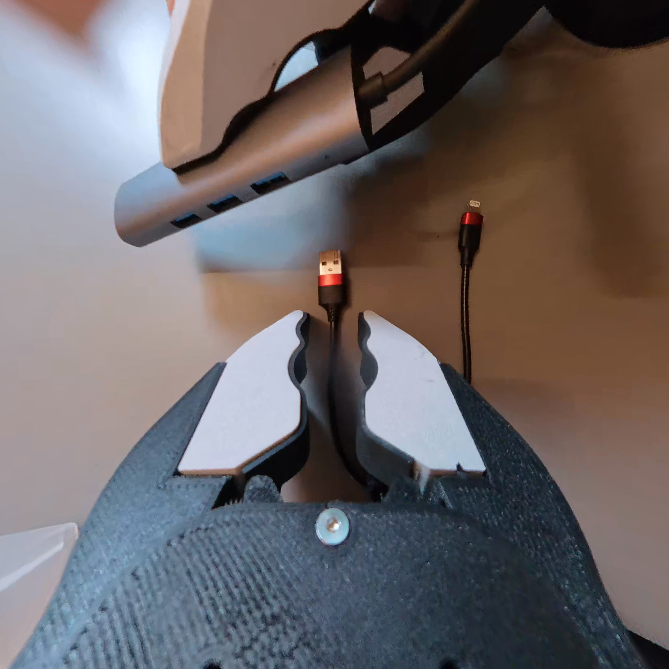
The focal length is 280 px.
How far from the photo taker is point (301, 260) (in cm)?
15.0

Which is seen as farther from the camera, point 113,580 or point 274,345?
point 274,345

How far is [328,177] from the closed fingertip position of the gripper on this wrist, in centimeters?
7.7

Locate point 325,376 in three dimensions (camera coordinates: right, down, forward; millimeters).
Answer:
(-5, 22, 147)

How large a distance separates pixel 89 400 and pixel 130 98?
168mm

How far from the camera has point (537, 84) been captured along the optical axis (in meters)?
0.152

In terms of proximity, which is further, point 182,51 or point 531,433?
point 531,433

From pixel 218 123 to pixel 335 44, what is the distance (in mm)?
47

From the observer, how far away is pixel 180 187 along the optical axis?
3.93 inches

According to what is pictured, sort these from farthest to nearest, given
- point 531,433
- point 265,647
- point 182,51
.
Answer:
point 531,433 > point 182,51 > point 265,647

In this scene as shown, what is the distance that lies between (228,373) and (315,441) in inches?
2.91

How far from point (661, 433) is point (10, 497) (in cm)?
33.3

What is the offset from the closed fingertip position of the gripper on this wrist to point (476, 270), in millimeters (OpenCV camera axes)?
(75, -25, 4)

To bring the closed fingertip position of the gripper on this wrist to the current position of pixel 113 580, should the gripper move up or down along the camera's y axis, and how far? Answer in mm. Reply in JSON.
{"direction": "down", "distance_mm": 47}

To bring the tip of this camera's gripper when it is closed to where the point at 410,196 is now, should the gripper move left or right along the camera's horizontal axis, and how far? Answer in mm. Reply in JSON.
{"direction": "right", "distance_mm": 41}

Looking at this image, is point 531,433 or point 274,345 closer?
point 274,345

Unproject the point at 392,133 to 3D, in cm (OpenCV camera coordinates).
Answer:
(2.5, -8.6, 12.0)

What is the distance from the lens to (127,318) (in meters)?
0.150

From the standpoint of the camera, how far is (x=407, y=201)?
0.151 metres

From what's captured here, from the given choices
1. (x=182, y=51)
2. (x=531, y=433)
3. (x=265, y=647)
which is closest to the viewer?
(x=265, y=647)

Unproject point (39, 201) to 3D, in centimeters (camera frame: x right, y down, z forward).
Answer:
(-16.3, -7.3, 15.5)

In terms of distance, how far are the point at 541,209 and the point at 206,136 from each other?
162mm

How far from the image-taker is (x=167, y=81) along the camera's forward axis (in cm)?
7.8

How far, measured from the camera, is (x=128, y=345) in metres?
0.150

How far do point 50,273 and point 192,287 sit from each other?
7.9 centimetres

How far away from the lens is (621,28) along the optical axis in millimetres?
143

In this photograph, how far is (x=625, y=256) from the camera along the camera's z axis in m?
0.146
